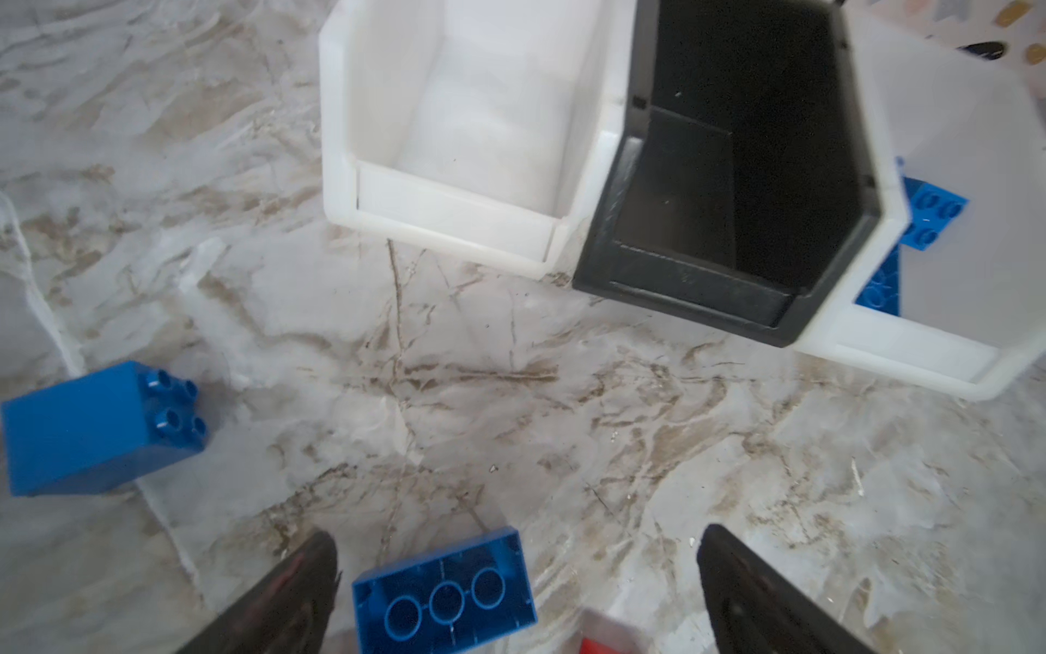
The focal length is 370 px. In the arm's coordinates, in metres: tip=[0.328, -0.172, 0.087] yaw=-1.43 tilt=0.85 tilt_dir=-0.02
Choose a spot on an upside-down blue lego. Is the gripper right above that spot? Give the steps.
Upside-down blue lego: at (444, 592)
Going straight down, the gripper lands at: (485, 533)
Error right in the picture ≈ -0.015 m
Error up in the picture ≈ -0.019 m
Picture right, in the arm's axes = (cos(yaw), sin(yaw)) = (cos(-1.43), sin(-1.43)) = (0.140, -0.990)
Picture up, in the arm's axes = (-sin(yaw), cos(yaw)) = (0.990, 0.140)
Move = error right × picture right + error up × picture up = -0.015 × (0.140, -0.990) + (-0.019) × (0.990, 0.140) = (-0.021, 0.012) m
New position = tip + move = (0.328, -0.172) + (-0.021, 0.012) = (0.307, -0.160) m
Length of the move = √((-0.021)² + 0.012²) = 0.024 m
Lined up (within 0.02 m)? 0.024 ≥ 0.02, so no
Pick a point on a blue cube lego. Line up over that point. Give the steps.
Blue cube lego: at (101, 428)
Going straight down, the gripper lands at: (485, 533)
Error right in the picture ≈ -0.138 m
Error up in the picture ≈ 0.035 m
Picture right, in the arm's axes = (cos(yaw), sin(yaw)) = (cos(-1.43), sin(-1.43)) = (0.140, -0.990)
Picture up, in the arm's axes = (-sin(yaw), cos(yaw)) = (0.990, 0.140)
Move = error right × picture right + error up × picture up = -0.138 × (0.140, -0.990) + 0.035 × (0.990, 0.140) = (0.015, 0.142) m
New position = tip + move = (0.328, -0.172) + (0.015, 0.142) = (0.343, -0.030) m
Length of the move = √(0.015² + 0.142²) = 0.143 m
Lined up before moving (within 0.02 m)? 0.143 ≥ 0.02, so no
